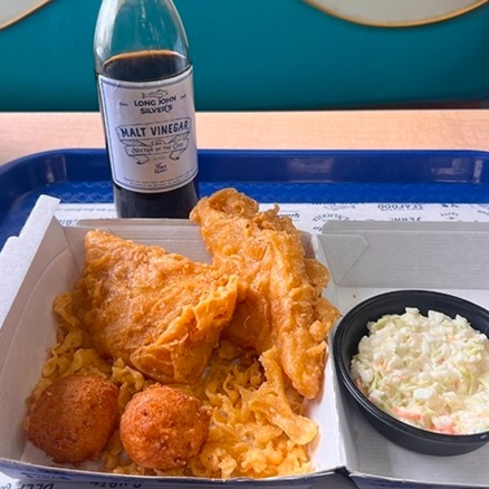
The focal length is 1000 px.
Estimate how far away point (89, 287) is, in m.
0.579
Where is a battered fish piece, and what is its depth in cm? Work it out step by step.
Location: (270, 285)
Opposite edges: (223, 189), (322, 385)
Apparent span = √((322 - 223)² + (385 - 189)²) = 220 px
Actual span ≈ 12.3 cm
Distance = focal length × actual span / apparent span = 1000 × 12.3 / 220 = 55.9 cm
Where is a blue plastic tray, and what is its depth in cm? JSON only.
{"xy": [239, 172], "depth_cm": 69.7}
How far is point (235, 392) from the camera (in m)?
0.545
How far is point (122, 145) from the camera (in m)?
0.575
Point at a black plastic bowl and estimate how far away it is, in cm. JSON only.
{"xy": [449, 308], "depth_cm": 56.8}
